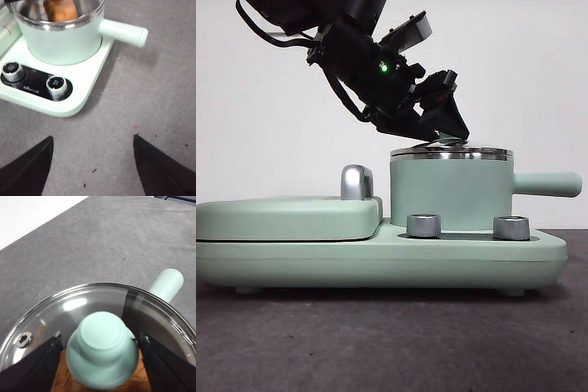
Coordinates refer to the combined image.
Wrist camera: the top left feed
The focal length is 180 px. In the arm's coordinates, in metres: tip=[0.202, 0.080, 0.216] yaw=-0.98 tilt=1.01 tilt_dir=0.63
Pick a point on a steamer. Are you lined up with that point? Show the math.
Steamer: pixel (64, 40)
Spot straight below the gripper: (99, 193)
Offset right in the picture ≈ -0.050 m
Offset up in the picture ≈ 0.201 m
Picture right, in the arm's axes = (cos(yaw), sin(yaw)) = (cos(-0.98), sin(-0.98)) = (0.557, -0.830)
Picture up, in the arm's axes = (-sin(yaw), cos(yaw)) = (0.830, 0.557)
Move = offset right × picture right + offset up × picture up = -0.050 × (0.557, -0.830) + 0.201 × (0.830, 0.557) = (0.139, 0.153) m
Target = tip + move = (0.202, 0.080) + (0.139, 0.153) = (0.341, 0.233) m
Distance to move = √(0.139² + 0.153²) = 0.207 m
Lined up (within 0.02 m)? 0.207 ≥ 0.02, so no
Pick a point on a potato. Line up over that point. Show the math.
Potato: pixel (61, 10)
Spot straight below the gripper: (99, 193)
Offset right in the picture ≈ -0.058 m
Offset up in the picture ≈ 0.252 m
Picture right, in the arm's axes = (cos(yaw), sin(yaw)) = (cos(-0.98), sin(-0.98)) = (0.557, -0.830)
Picture up, in the arm's axes = (-sin(yaw), cos(yaw)) = (0.830, 0.557)
Move = offset right × picture right + offset up × picture up = -0.058 × (0.557, -0.830) + 0.252 × (0.830, 0.557) = (0.177, 0.189) m
Target = tip + move = (0.202, 0.080) + (0.177, 0.189) = (0.379, 0.269) m
Distance to move = √(0.177² + 0.189²) = 0.259 m
Lined up before moving (within 0.02 m)? 0.259 ≥ 0.02, so no
